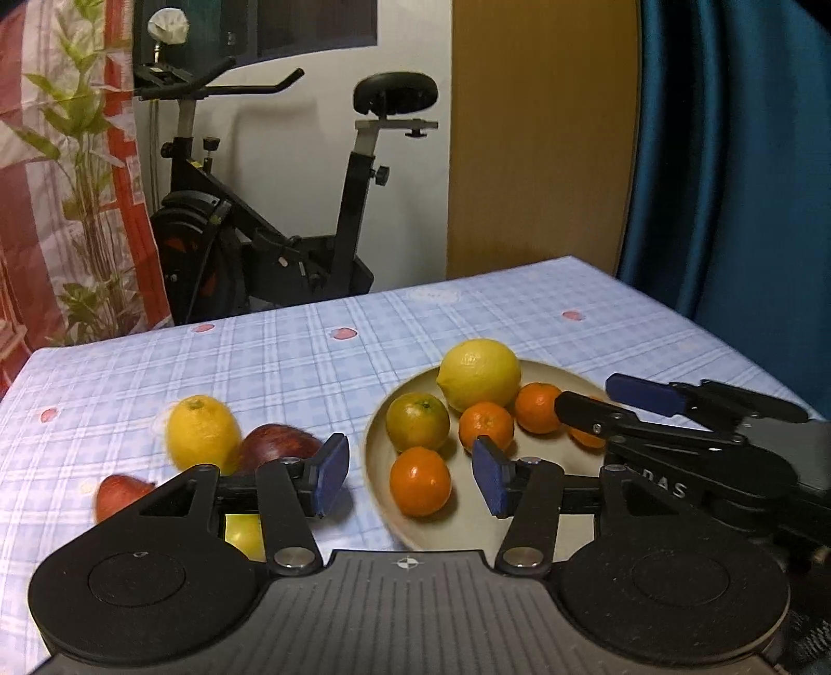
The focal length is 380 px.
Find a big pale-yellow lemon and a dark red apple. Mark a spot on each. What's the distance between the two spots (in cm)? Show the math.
Big pale-yellow lemon: at (477, 371), depth ≈ 24.6 cm
Dark red apple: at (269, 441), depth ≈ 18.3 cm
Offset across the image ≈ 12.0 cm
Depth offset = 24.6 - 18.3 = 6.3 cm
Distance = √(offset across the image² + depth offset²) = √(12.0² + 6.3²) = 13.6 cm
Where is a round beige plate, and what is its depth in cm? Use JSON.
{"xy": [463, 526], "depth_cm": 19.5}
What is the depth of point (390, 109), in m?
0.716
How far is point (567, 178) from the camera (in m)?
0.508
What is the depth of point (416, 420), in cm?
22.2
